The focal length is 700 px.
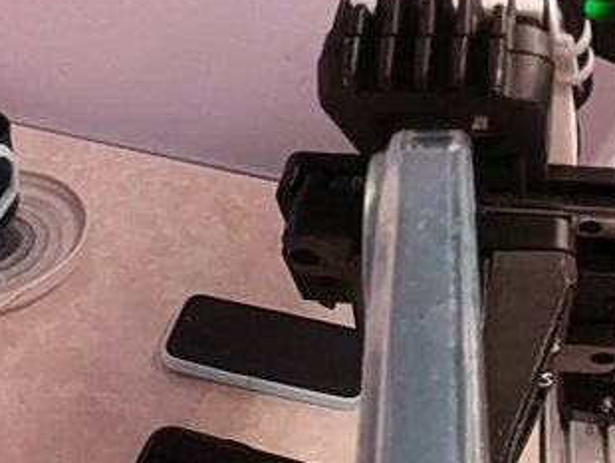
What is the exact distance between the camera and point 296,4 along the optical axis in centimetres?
68.4

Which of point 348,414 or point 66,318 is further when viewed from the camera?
point 66,318

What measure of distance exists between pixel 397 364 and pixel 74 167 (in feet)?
2.211

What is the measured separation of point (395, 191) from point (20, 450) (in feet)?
1.372

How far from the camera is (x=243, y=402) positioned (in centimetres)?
48.3

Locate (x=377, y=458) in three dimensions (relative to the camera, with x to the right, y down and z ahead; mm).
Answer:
(7, 25, 74)

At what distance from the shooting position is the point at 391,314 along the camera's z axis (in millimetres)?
85

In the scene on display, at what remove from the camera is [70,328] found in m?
0.523

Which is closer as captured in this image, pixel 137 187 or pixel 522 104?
pixel 522 104

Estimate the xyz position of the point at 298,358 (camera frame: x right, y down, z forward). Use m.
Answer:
(-0.007, 0.092, 0.506)

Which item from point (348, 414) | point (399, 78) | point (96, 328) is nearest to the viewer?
point (399, 78)

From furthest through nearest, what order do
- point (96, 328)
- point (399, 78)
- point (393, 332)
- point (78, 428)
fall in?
point (96, 328) > point (78, 428) > point (399, 78) > point (393, 332)

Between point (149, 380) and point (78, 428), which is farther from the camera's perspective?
point (149, 380)

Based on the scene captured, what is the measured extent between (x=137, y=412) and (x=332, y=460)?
13.6 cm

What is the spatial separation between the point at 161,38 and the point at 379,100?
2.246ft

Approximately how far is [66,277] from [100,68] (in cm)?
32.3

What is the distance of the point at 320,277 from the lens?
191mm

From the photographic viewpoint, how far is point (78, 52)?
0.786 metres

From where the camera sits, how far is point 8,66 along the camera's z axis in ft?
2.703

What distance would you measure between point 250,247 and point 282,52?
0.223m

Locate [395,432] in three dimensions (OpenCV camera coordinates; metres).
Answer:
(0.009, 0.022, 0.076)

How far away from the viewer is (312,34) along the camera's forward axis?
0.699 metres

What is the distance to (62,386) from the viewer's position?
47.7 centimetres
